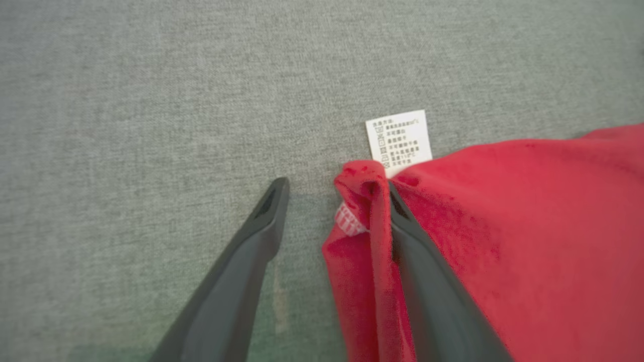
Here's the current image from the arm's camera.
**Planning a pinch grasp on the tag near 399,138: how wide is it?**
1.1 in

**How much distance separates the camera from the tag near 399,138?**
4.2 in

